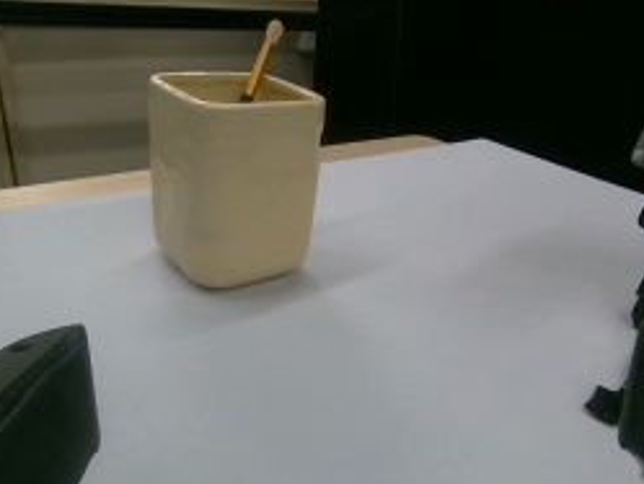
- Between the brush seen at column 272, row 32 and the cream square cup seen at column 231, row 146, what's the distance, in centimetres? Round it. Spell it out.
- Eleven centimetres.
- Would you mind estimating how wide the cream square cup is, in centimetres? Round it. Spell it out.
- Ten centimetres.
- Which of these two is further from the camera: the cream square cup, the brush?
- The brush.
